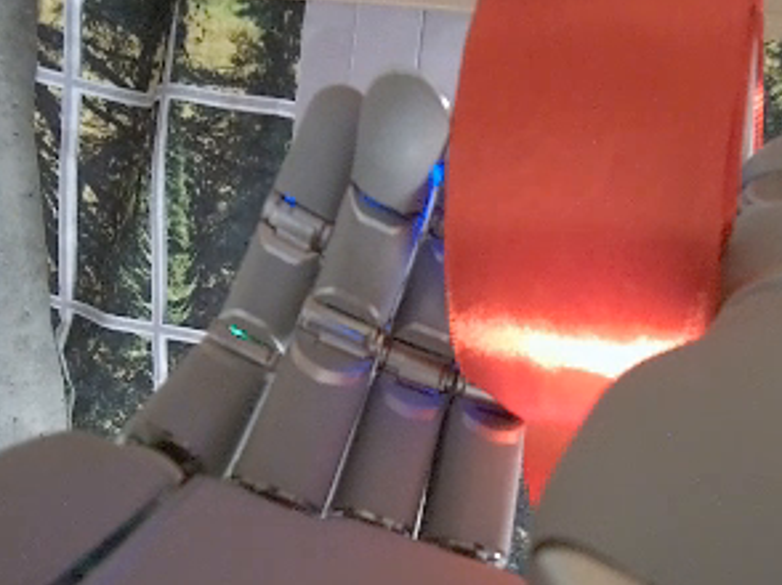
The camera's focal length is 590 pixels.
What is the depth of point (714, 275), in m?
0.082
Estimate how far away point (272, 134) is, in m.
0.511
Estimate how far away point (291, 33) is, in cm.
49.4
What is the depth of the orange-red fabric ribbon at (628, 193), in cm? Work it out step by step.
Actual span ≈ 4.3 cm
Edges: (449, 166), (733, 209)
Apparent span = √((733 - 449)² + (209 - 166)²) = 287 px
Depth = focal length × actual span / apparent span = 590 × 4.3 / 287 = 8.8 cm
